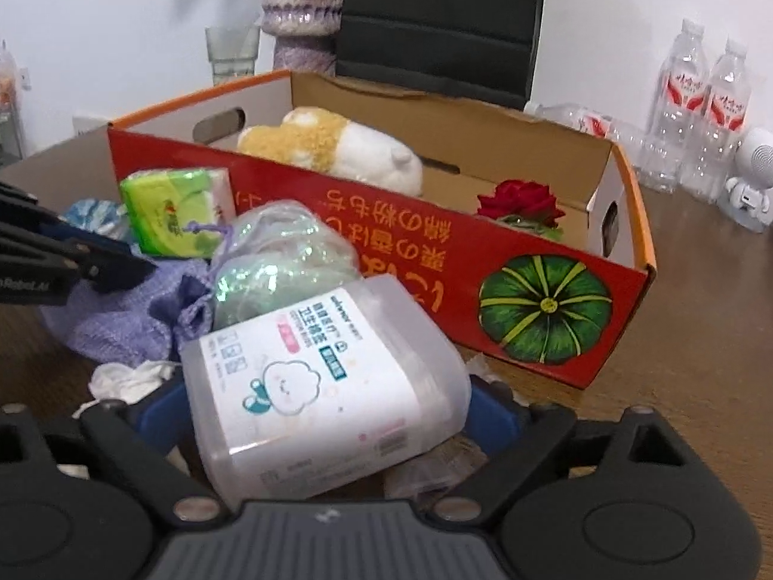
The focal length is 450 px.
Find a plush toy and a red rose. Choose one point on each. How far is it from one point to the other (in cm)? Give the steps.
Plush toy: pixel (313, 138), depth ≈ 31.3 cm
Red rose: pixel (514, 197), depth ≈ 25.6 cm
Gap in the image plane ≈ 13.7 cm
Depth gap = 31.3 - 25.6 = 5.7 cm
Distance = √(gap in the image plane² + depth gap²) = √(13.7² + 5.7²) = 14.8 cm
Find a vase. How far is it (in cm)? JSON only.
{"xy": [302, 0], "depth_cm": 53.4}
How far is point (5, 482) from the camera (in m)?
0.050
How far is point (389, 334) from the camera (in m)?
0.143
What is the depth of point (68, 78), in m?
1.096
